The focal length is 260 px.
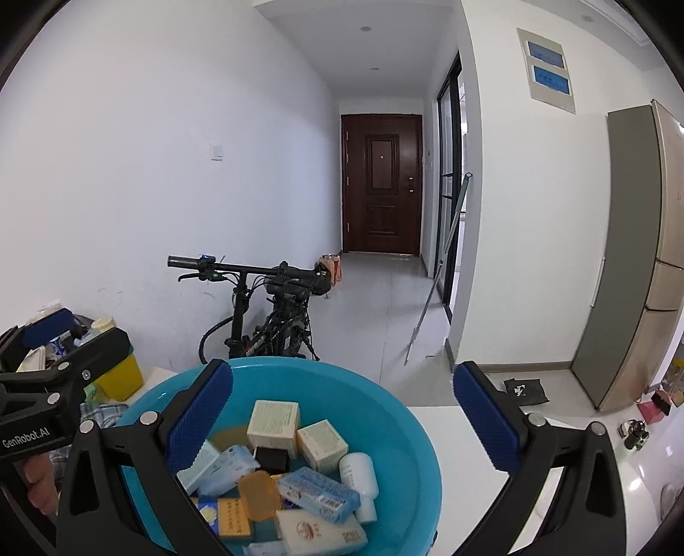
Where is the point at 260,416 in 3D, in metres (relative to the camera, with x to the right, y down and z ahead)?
(-0.101, 0.163, 0.289)

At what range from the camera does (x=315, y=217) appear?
106.14 inches

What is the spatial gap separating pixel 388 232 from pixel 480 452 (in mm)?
3860

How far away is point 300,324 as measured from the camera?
1504 millimetres

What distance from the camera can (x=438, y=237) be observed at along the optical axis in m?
2.904

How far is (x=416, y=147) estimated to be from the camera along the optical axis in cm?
336.0

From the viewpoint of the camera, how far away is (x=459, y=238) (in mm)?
2168

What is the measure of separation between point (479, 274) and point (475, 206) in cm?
36.3

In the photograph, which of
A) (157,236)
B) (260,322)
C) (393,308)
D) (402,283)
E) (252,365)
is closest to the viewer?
(252,365)

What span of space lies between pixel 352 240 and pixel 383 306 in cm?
193.6

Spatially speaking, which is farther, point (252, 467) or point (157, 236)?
point (157, 236)

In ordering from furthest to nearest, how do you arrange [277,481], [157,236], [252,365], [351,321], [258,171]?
[351,321], [258,171], [157,236], [252,365], [277,481]

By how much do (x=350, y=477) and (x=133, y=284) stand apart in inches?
34.90

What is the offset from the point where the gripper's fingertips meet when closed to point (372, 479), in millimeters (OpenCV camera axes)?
(33, 174, 99)

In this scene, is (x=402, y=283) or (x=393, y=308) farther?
(x=402, y=283)

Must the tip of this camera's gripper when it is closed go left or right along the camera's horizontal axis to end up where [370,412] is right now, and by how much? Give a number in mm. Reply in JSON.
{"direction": "right", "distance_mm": 34}

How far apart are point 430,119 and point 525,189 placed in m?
2.234

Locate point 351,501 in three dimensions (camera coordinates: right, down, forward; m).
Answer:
(0.010, 0.208, 0.192)

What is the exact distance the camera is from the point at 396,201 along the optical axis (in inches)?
147.27

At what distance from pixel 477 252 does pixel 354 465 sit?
49.18 inches

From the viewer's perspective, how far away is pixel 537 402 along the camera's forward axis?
104.8 cm

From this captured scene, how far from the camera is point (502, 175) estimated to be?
1043mm

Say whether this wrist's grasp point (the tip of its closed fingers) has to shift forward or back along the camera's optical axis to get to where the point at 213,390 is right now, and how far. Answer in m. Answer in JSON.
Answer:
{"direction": "back", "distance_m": 0.042}

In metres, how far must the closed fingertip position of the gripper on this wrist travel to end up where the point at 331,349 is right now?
1.720

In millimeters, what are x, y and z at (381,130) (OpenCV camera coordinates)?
(607, -2297, 3367)

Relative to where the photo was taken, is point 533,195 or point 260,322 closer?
point 533,195

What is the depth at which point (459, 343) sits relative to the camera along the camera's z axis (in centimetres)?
143.2
